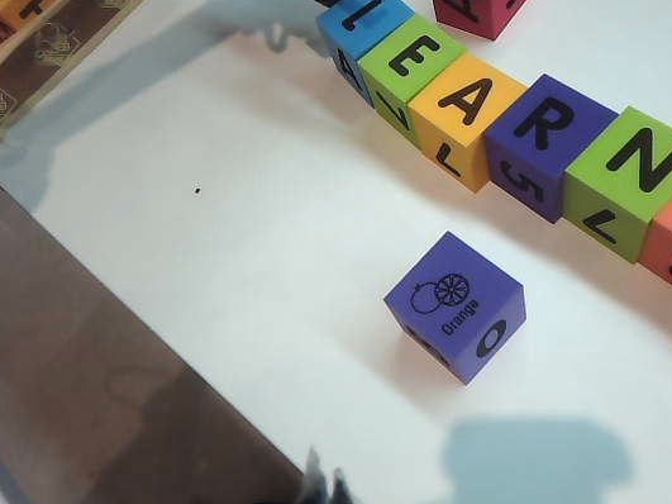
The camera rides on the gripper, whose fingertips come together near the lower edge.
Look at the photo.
Query: is the yellow block at (468,94) more right than the gripper fingers
True or false?
Result: true
Query: Looking down the gripper's axis, how far ahead of the tips is the purple block at (454,303) (centimeters)? Round it.
Result: approx. 18cm
Query: To grab the purple block at (454,303), do I steer left or right?
Result: right
Query: From the fingertips, how far forward (along the gripper axis) is the yellow block at (468,94) (centimeters)? Round it.
Result: approx. 28cm
